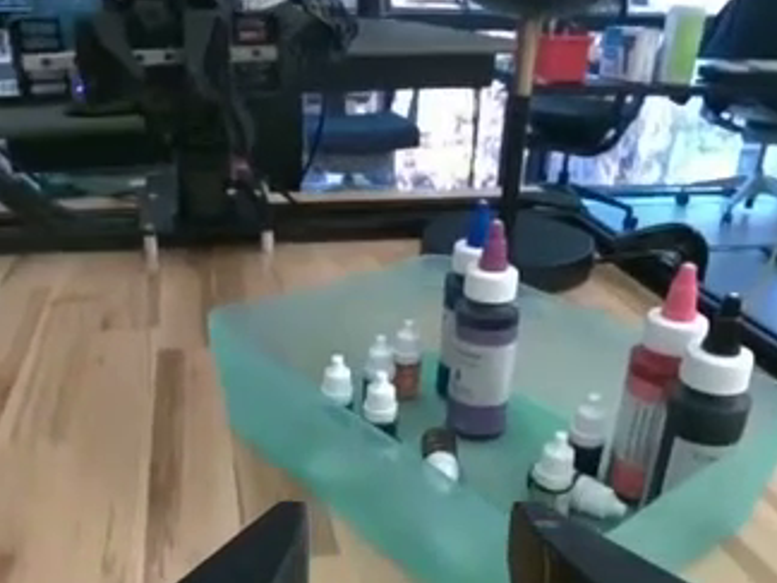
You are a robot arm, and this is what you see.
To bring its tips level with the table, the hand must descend 0.169 m.
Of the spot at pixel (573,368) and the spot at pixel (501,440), the spot at pixel (573,368) is higher.
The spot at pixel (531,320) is 0.049 m above the table.
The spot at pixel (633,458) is 0.029 m above the table.
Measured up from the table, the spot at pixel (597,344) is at 0.049 m.
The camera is 0.240 m above the table.
